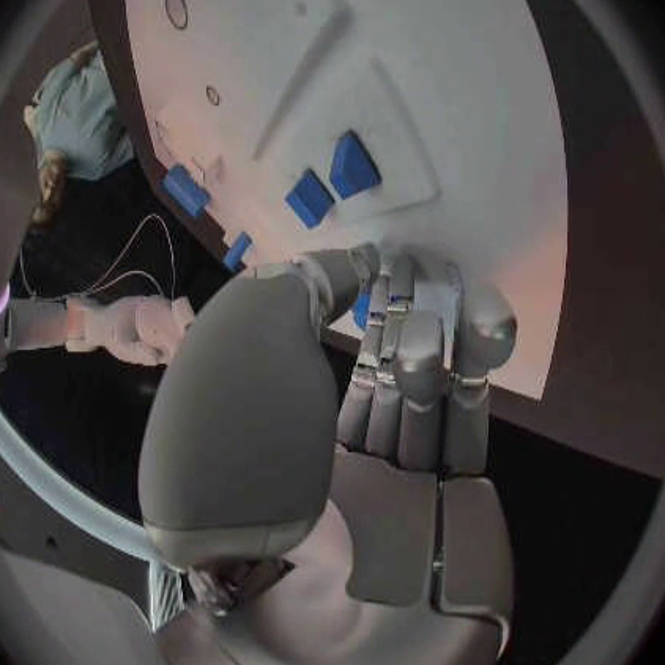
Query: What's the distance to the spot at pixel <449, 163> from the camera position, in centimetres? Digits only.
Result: 6.8
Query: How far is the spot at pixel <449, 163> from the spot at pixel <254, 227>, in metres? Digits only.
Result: 0.210
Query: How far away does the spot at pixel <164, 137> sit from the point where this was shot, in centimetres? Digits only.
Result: 13.0
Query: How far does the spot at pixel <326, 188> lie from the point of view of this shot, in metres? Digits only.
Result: 0.111
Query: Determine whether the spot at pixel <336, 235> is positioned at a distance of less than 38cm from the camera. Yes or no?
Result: Yes
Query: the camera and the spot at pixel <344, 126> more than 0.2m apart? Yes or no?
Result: No
